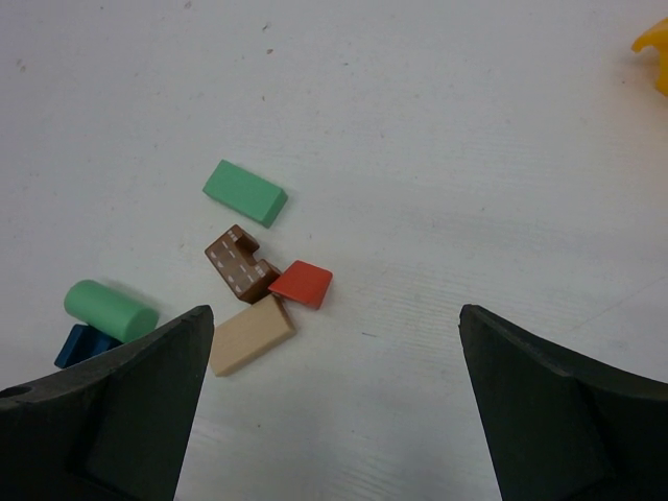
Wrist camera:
Were the photo reflected across its horizontal midline, where would the blue block near <85, 343> end up, left or right? Answer: Left.
In a sideways sweep starting at the far right edge of the camera view, does the gripper line up with the green cylinder near <105, 308> after or before its current spot? Answer: After.
If the aim is to nudge the green cylinder near <105, 308> so it ends up further from the green bar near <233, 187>, should the gripper contact the green cylinder near <105, 308> on its left or right side from the camera's perspective? Answer: Right.
Swiping the green bar away from the gripper: right or left, from the camera's view? Answer: Left.
If the photo were cut along a vertical line running between the blue block near <85, 343> and the tan block near <263, 326>, which piece would hold the tan block near <263, 326>, the left or right one? Answer: Right.
If this photo were flipped upside down, would the green cylinder near <105, 308> appear above the green bar? Answer: Yes.
